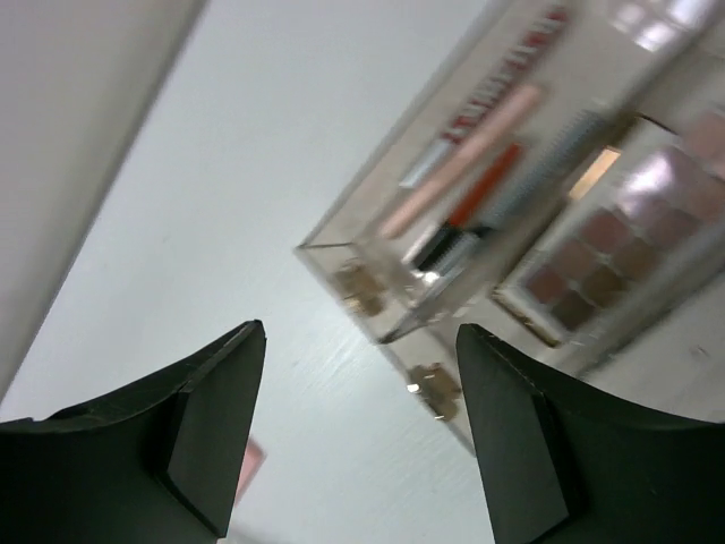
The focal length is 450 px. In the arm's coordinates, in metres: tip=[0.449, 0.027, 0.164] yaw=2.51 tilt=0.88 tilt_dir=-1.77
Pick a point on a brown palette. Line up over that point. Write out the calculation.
Brown palette: at (668, 198)
Going straight down, the gripper lands at: (470, 284)
Gap right in the image ≈ 0.102 m
Gap up in the image ≈ 0.049 m
Image right, in the arm's axes = (cos(yaw), sin(yaw)) = (cos(2.51), sin(2.51)) = (-0.807, 0.590)
Image up, in the arm's axes = (-sin(yaw), cos(yaw)) = (-0.590, -0.807)
Move = gap right × image right + gap up × image up = 0.102 × (-0.807, 0.590) + 0.049 × (-0.590, -0.807) = (-0.111, 0.021) m
Target = tip + move = (0.449, 0.027) + (-0.111, 0.021) = (0.338, 0.048) m
Distance to move = √((-0.111)² + 0.021²) = 0.113 m
Lined up before the move (within 0.02 m)? 0.113 ≥ 0.02, so no
